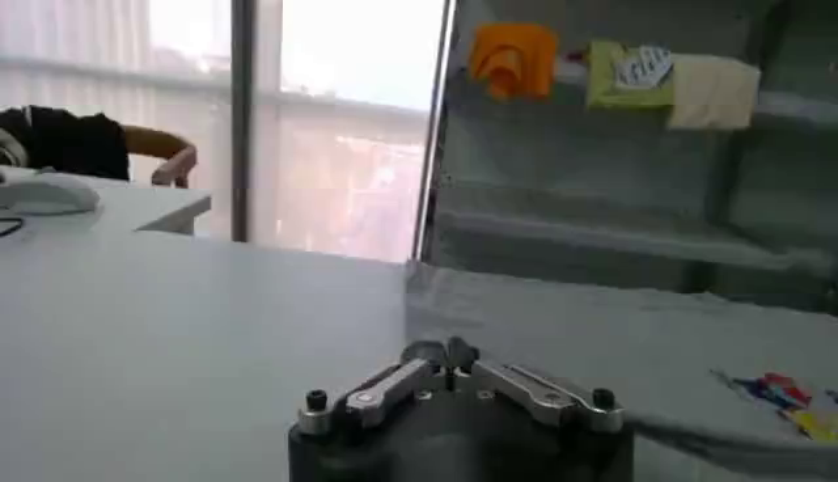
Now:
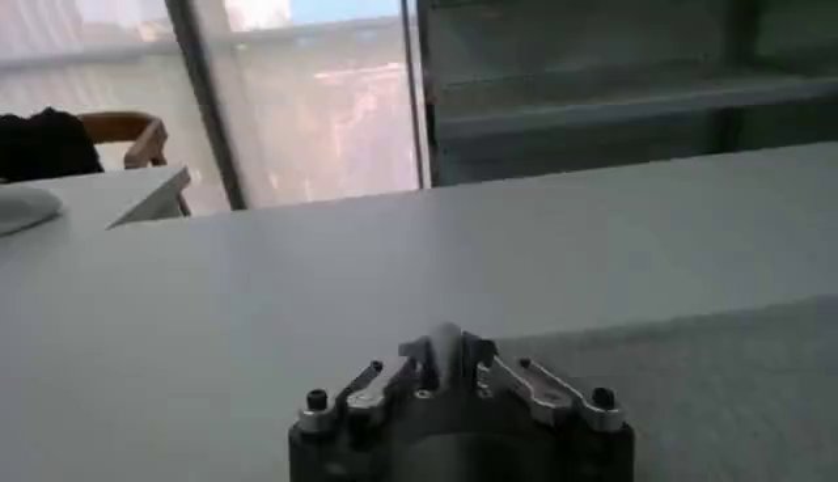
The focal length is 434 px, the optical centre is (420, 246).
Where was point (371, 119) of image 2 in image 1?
[382, 192]
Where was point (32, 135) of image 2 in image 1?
[77, 133]
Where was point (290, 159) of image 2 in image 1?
[299, 208]
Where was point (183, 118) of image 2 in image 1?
[214, 151]
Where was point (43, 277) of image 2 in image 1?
[73, 257]
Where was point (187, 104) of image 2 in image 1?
[222, 138]
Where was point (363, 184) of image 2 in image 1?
[360, 247]
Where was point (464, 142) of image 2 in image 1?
[461, 232]
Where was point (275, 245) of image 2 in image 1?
[271, 279]
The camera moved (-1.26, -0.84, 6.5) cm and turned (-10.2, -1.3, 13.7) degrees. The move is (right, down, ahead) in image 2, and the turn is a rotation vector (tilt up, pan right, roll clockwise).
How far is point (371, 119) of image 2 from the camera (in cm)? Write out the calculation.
Match in image 1: (382, 192)
Lens distortion: small
With the camera's turn undone = (382, 192) rotated by (10.2, 1.3, -13.7) degrees = (369, 122)
Disparity in y = 122 - 119 = 3 px, too small to triangulate
Estimated depth ~ 149.1 cm
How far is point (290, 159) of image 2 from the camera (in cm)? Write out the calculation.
Match in image 1: (299, 208)
Lens distortion: small
With the camera's turn undone = (299, 208) rotated by (10.2, 1.3, -13.7) degrees = (292, 159)
Disparity in x = 292 - 290 = 2 px, too small to triangulate
Estimated depth ~ 156.7 cm
